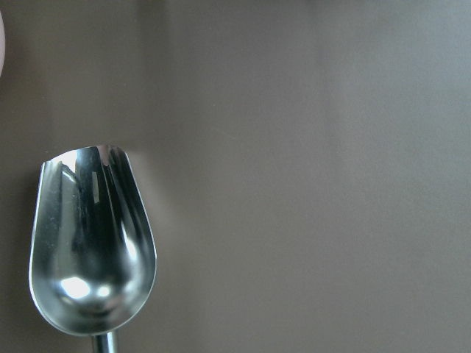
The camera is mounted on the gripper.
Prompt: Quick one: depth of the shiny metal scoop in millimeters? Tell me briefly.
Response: Somewhere near 266 millimetres.

